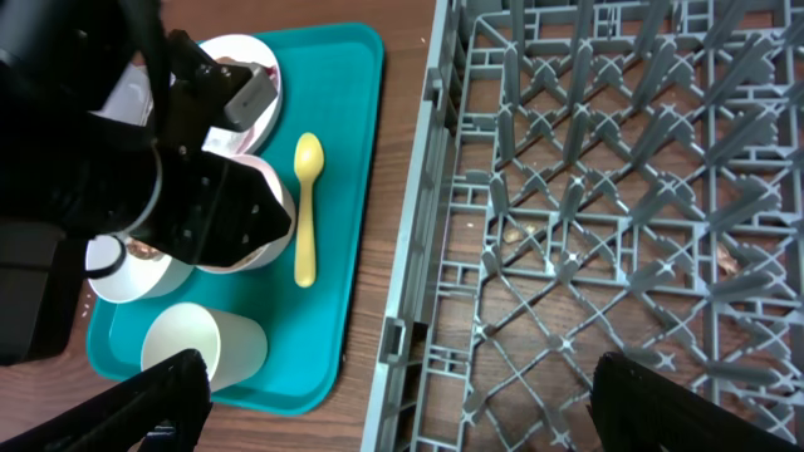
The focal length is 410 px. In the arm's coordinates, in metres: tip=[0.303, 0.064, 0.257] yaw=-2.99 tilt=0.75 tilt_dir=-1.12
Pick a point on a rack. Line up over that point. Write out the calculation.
Rack: at (441, 150)
Where the gripper would land: (481, 350)
Offset right in the image ~ -0.021 m
Offset up in the image ~ 0.157 m
Image right, in the arm's axes = (cos(yaw), sin(yaw)) = (cos(-2.99), sin(-2.99)) = (-0.989, -0.151)
Image up, in the arm's axes = (-sin(yaw), cos(yaw)) = (0.151, -0.989)
Move = offset right * image right + offset up * image up = -0.021 * (-0.989, -0.151) + 0.157 * (0.151, -0.989) = (0.044, -0.152) m
Goal = tip + move = (0.303, 0.064) + (0.044, -0.152) = (0.347, -0.088) m
Distance to move = sqrt(0.044**2 + (-0.152)**2) = 0.158 m
Lined up already (within 0.02 m)? 0.158 >= 0.02, so no
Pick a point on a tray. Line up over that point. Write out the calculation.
Tray: at (356, 126)
Where the gripper would land: (481, 350)
Offset right in the image ~ -0.120 m
Offset up in the image ~ 0.225 m
Image right, in the arm's axes = (cos(yaw), sin(yaw)) = (cos(-2.99), sin(-2.99)) = (-0.989, -0.151)
Image up, in the arm's axes = (-sin(yaw), cos(yaw)) = (0.151, -0.989)
Move = offset right * image right + offset up * image up = -0.120 * (-0.989, -0.151) + 0.225 * (0.151, -0.989) = (0.153, -0.204) m
Goal = tip + move = (0.303, 0.064) + (0.153, -0.204) = (0.456, -0.140) m
Distance to move = sqrt(0.153**2 + (-0.204)**2) = 0.255 m
Lined up already (within 0.02 m)? 0.255 >= 0.02, so no
